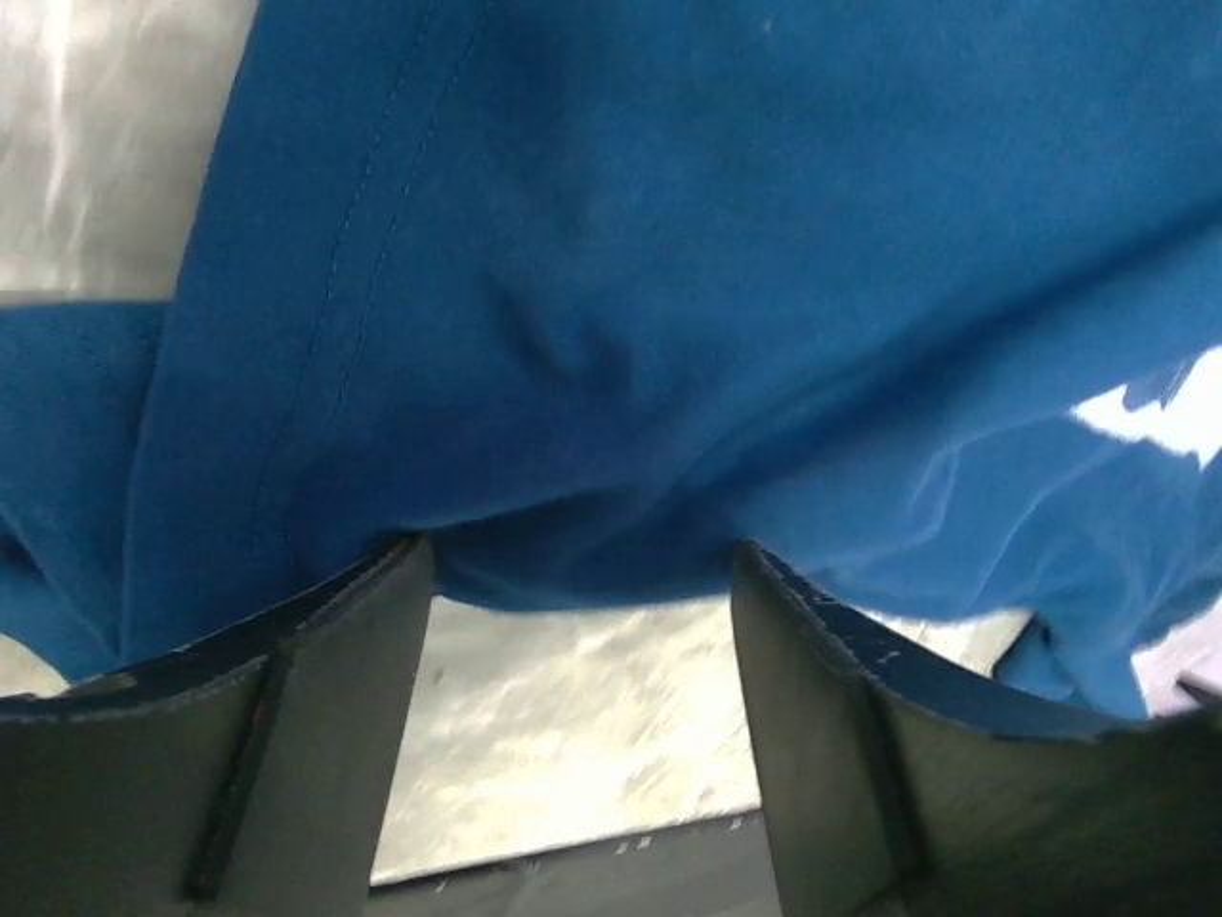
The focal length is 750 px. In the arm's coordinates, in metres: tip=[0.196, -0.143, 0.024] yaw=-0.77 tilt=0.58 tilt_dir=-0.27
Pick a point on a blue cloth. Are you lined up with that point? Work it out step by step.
Blue cloth: pixel (587, 291)
Where the gripper would land: (554, 521)
Gap right in the picture ~ 0.008 m
Gap up in the picture ~ 0.049 m
Picture right, in the arm's axes = (cos(yaw), sin(yaw)) = (cos(-0.77), sin(-0.77)) = (0.718, -0.696)
Picture up, in the arm's axes = (-sin(yaw), cos(yaw)) = (0.696, 0.718)
Move = gap right * picture right + gap up * picture up = 0.008 * (0.718, -0.696) + 0.049 * (0.696, 0.718) = (0.040, 0.030) m
Goal = tip + move = (0.196, -0.143) + (0.040, 0.030) = (0.236, -0.113) m
Distance to move = sqrt(0.040**2 + 0.030**2) = 0.050 m
Lined up (within 0.02 m)? 0.050 >= 0.02, so no
